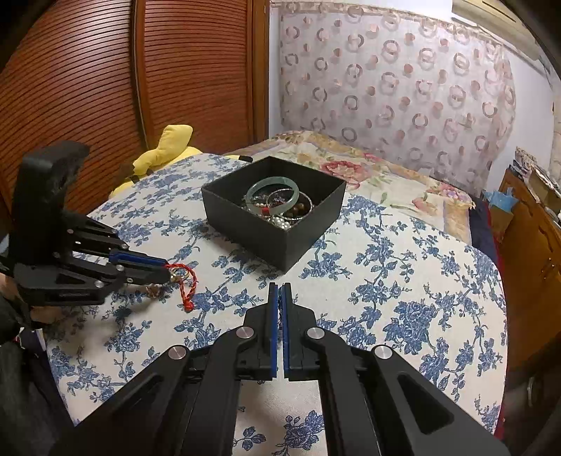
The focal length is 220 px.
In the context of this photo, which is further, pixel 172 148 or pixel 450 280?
pixel 172 148

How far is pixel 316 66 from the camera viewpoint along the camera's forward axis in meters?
1.55

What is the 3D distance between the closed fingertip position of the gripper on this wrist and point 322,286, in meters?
0.09

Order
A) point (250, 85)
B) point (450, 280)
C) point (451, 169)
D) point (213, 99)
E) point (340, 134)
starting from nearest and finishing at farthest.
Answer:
point (450, 280)
point (213, 99)
point (250, 85)
point (451, 169)
point (340, 134)

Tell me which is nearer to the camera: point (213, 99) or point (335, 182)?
point (335, 182)

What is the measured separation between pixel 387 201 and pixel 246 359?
0.94 m

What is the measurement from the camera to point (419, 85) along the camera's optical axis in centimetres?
117.6

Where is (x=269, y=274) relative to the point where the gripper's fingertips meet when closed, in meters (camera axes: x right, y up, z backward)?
(-0.011, -0.002, -0.090)

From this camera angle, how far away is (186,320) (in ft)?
0.58

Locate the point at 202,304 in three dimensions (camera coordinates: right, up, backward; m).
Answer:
(-0.073, -0.065, -0.190)

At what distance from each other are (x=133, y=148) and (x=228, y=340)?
0.99 meters

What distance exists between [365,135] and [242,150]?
4.150ft

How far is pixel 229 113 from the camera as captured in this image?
106.9cm

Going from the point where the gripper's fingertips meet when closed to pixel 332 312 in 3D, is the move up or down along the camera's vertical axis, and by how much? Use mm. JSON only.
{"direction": "down", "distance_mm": 33}

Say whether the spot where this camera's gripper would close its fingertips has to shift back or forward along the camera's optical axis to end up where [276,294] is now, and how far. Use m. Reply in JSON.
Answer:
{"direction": "back", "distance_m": 0.018}

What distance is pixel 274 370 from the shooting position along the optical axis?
6.5 cm

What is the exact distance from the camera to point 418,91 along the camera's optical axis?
1.21 metres

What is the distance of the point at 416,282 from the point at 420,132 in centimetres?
188.0

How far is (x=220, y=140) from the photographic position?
43.89 inches

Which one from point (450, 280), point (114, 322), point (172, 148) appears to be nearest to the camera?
point (114, 322)

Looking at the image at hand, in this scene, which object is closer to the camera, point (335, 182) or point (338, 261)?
point (338, 261)

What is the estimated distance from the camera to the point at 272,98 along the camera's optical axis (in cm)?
193.2

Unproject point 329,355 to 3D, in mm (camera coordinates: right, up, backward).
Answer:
(17, -41, -65)

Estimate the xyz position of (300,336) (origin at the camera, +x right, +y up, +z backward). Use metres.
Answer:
(0.008, -0.040, -0.080)

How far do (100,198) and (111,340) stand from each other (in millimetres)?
828

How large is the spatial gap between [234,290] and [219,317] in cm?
3.2

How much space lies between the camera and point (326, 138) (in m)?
1.28
